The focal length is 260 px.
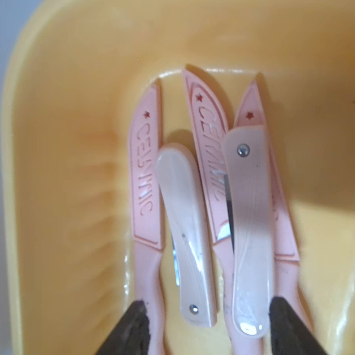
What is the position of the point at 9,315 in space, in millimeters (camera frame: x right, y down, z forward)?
(-81, 62, 136)

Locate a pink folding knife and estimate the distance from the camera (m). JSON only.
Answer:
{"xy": [248, 225], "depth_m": 0.136}

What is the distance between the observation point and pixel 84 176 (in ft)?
0.486

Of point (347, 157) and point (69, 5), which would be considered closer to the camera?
point (69, 5)

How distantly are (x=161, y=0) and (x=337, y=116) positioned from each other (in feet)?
0.304

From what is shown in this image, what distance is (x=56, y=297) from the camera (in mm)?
142

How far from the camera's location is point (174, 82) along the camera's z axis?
14.5 centimetres

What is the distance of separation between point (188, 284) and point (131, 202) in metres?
0.057

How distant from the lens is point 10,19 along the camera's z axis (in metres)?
0.130

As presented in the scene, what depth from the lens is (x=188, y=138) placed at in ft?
0.482

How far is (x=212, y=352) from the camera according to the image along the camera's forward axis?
0.541 ft

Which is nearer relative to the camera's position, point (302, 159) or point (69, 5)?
point (69, 5)

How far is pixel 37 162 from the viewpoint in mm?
122

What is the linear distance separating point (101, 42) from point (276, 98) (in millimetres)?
86

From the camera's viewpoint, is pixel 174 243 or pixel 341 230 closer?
pixel 341 230

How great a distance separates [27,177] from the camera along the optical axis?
0.391 ft

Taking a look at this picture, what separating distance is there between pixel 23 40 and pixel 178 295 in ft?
0.479

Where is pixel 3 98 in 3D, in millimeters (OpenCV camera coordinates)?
(-67, -29, 108)
